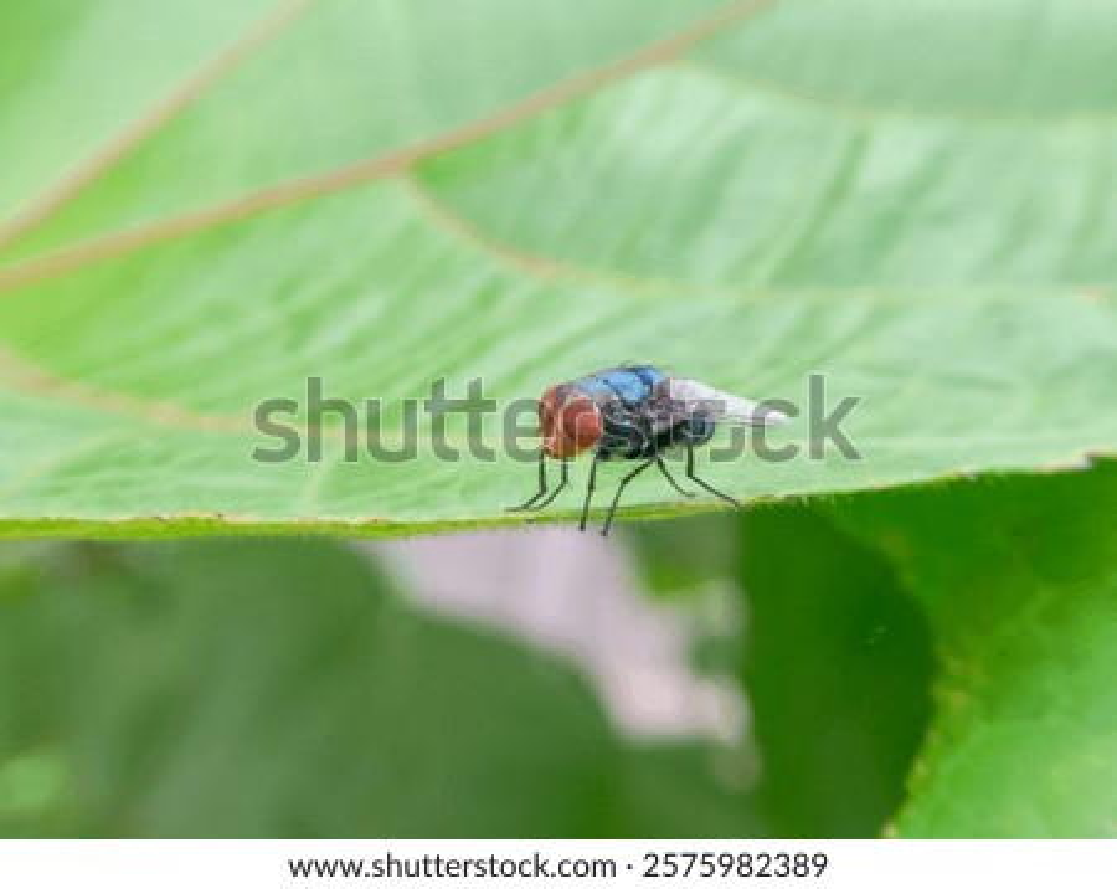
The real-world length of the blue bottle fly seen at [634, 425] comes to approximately 10 millimeters.
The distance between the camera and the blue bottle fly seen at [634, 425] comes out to 105 millimeters.
